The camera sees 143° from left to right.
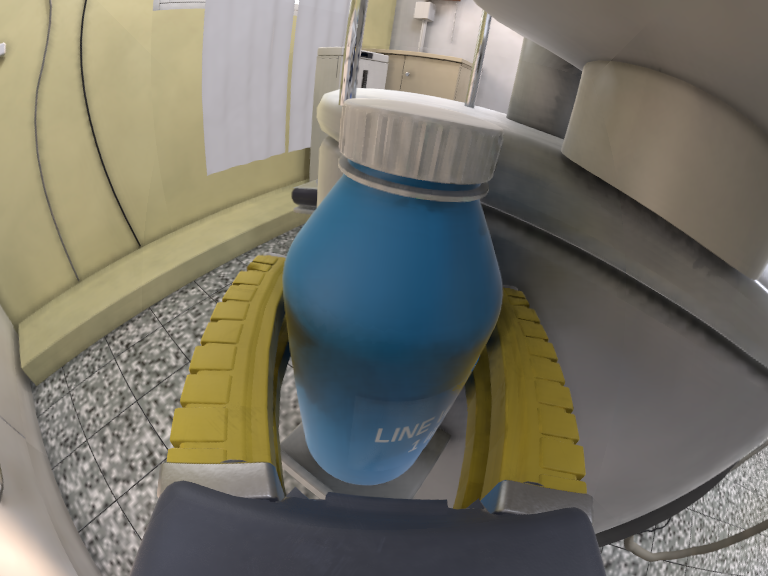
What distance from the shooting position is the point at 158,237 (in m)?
1.024

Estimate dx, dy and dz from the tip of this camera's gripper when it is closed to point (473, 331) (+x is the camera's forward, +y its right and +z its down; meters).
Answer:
(-0.054, 0.027, 0.002)

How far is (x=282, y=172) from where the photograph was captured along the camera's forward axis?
1.466m

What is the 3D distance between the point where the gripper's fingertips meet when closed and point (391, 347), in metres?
0.061

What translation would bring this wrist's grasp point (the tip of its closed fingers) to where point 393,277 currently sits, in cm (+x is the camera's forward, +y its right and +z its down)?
(-6.4, 0.2, -1.5)

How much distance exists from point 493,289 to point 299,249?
6.6 cm

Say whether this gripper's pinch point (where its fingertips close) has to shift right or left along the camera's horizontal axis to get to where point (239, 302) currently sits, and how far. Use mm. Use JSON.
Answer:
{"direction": "left", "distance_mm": 51}

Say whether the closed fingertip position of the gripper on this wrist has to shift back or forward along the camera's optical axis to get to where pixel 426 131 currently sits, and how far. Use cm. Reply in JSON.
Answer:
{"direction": "back", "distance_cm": 8.1}

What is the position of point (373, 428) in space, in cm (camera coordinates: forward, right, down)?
(11.6, -0.4, 5.7)

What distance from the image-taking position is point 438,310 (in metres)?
0.085

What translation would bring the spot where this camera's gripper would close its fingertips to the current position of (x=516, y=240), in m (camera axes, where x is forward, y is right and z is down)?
(0.005, 0.069, -0.037)

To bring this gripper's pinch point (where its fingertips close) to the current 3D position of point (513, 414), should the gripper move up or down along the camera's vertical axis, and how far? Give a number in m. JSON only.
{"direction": "down", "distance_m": 0.022}

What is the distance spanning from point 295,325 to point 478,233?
0.067 metres

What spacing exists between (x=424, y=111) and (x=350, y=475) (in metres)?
0.189

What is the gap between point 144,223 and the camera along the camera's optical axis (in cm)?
94.0

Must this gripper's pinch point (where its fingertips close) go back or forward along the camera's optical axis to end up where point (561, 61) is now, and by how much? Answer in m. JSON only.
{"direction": "forward", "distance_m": 0.019}

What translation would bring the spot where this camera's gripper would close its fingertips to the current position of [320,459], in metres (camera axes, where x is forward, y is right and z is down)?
(0.024, -0.041, 0.096)

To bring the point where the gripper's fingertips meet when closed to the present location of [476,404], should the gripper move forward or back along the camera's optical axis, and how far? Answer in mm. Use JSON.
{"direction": "back", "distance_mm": 33}

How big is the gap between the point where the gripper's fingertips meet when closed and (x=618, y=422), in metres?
0.180

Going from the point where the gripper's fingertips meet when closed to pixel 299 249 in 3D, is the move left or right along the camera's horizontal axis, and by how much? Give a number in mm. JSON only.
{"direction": "left", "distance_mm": 29}
